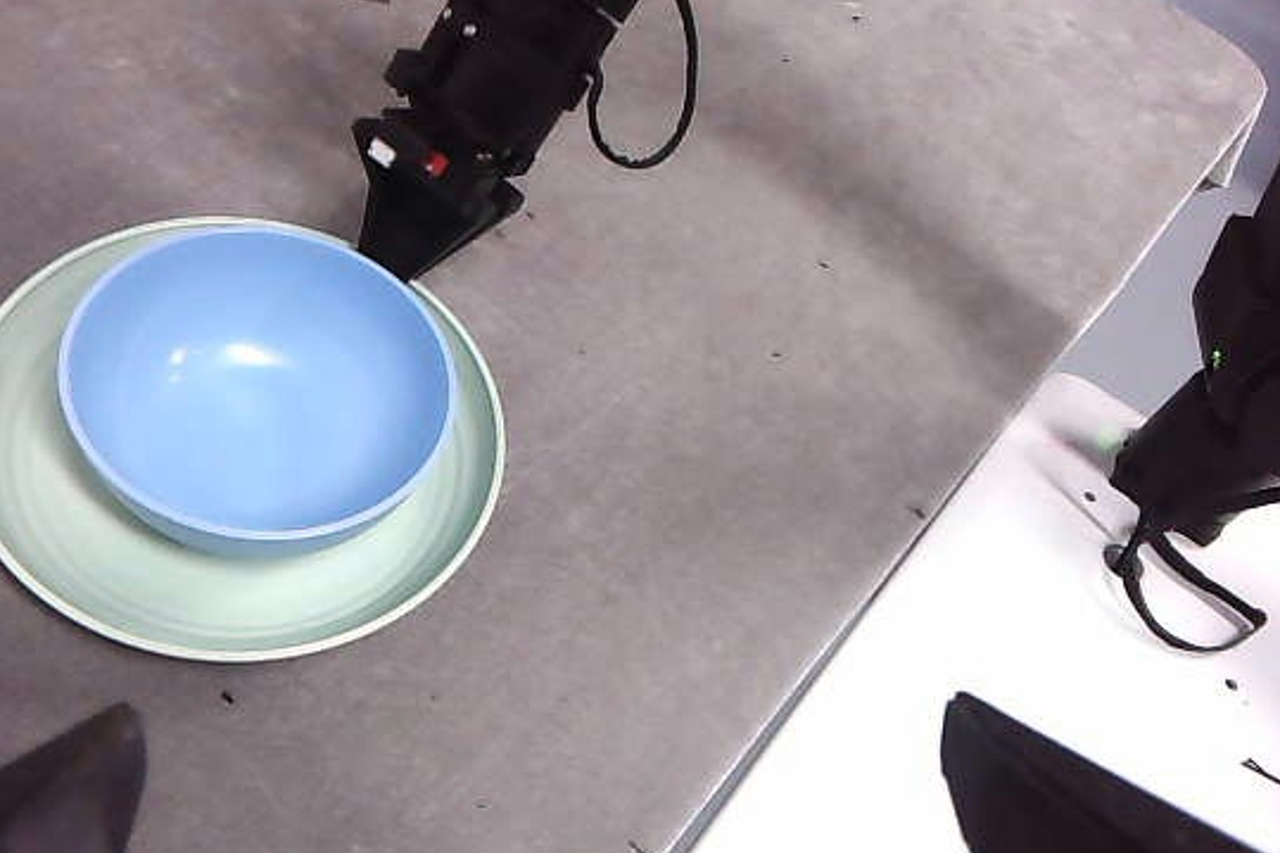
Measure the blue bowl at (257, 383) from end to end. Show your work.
Real size ≈ 14.5 cm
Edges: (60, 390), (454, 390)
Size in the image = 454 − 60 = 394 px
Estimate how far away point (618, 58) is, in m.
0.671
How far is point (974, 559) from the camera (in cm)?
50.3
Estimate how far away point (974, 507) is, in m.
0.521
